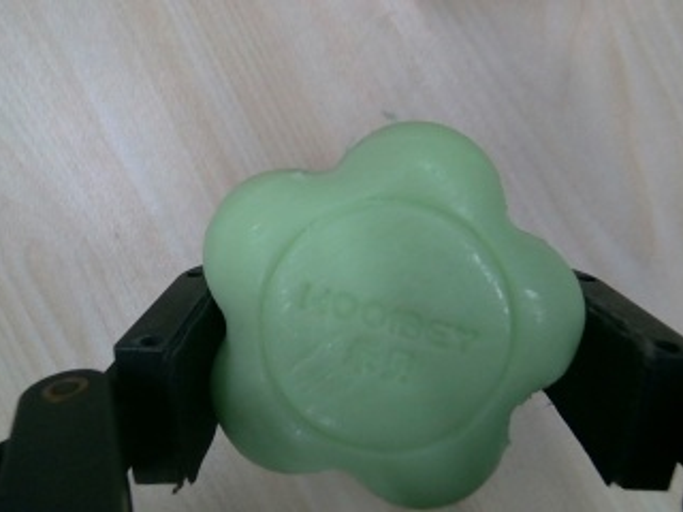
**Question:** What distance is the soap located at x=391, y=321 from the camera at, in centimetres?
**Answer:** 6.8 cm

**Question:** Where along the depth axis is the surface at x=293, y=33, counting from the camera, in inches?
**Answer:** 5.4 in

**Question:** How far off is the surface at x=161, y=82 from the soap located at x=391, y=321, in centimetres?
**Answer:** 11.0 cm

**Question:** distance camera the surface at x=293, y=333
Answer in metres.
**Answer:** 0.070 m

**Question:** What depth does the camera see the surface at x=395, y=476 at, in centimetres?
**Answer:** 7.2 cm

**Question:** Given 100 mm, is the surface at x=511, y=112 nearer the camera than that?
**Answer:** no

